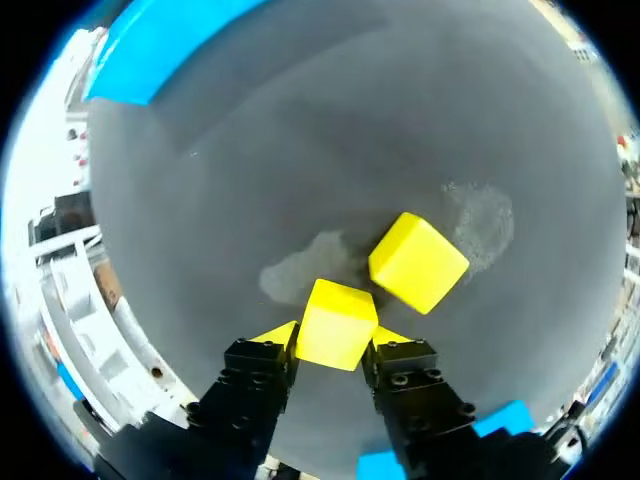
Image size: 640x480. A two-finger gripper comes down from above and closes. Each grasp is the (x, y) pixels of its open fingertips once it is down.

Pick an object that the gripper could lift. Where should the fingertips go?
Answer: [[353, 218], [458, 284]]

